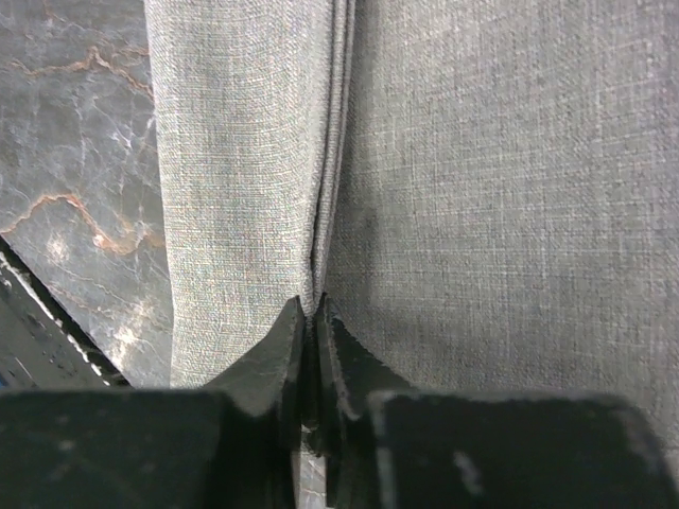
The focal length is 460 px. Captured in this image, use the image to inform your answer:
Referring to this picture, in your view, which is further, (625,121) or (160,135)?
(160,135)

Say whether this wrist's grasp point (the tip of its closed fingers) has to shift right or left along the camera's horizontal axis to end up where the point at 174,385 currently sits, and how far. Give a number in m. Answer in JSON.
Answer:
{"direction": "left", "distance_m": 0.055}

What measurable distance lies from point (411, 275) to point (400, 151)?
0.038 meters

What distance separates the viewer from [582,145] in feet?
0.396

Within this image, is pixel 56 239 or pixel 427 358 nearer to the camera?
pixel 427 358

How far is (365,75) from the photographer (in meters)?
0.142

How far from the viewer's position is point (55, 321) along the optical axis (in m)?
0.218

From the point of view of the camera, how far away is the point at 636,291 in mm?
119

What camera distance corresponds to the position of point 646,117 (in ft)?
0.375

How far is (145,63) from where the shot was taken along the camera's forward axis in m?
0.186

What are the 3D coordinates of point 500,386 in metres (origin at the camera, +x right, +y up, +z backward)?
(0.047, -0.039, -0.137)

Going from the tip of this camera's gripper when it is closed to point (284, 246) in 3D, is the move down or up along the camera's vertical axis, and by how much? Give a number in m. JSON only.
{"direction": "up", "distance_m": 0.020}

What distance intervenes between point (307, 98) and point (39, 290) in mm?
174

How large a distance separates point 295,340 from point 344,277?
0.051 metres

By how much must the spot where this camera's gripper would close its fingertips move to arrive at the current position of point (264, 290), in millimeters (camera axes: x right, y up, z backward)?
(-17, 5, -9)

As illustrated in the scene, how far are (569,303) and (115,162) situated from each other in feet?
0.600

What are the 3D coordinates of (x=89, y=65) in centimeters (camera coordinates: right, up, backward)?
(-11.2, 8.5, -19.9)

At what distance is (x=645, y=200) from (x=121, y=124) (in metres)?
0.191

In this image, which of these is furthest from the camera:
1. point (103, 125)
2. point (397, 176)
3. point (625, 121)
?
point (103, 125)

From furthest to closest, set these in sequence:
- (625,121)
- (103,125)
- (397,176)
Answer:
(103,125), (397,176), (625,121)

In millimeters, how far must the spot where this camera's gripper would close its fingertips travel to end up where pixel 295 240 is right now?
23

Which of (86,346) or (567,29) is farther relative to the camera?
(86,346)

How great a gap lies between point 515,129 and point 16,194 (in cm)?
23.4

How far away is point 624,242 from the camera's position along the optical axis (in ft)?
0.390

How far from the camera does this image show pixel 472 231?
13.4 centimetres

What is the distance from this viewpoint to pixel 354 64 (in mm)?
143

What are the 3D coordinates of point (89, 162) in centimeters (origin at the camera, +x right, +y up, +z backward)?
(-11.4, 4.2, -20.2)
